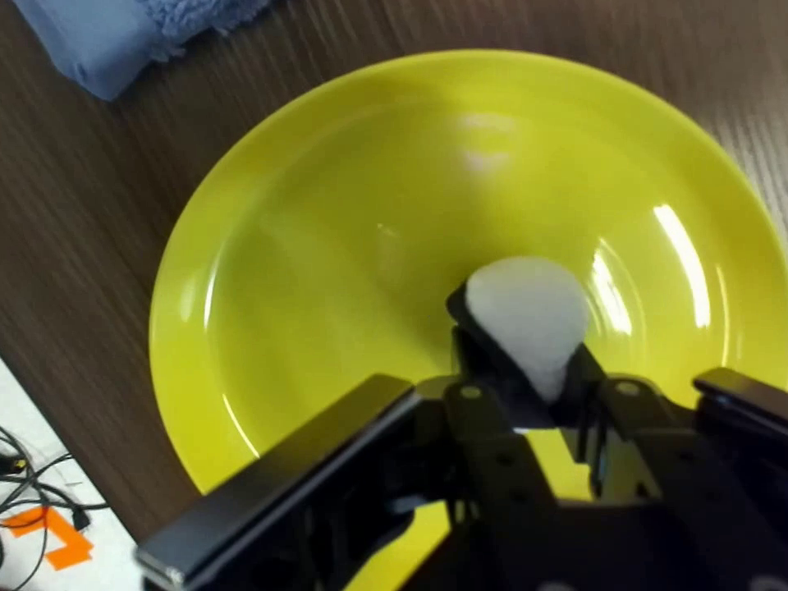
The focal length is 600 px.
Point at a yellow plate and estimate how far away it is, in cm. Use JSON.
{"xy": [462, 158], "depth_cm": 17.1}
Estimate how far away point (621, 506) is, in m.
0.09
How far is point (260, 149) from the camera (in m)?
0.16
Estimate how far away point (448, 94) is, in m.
0.16
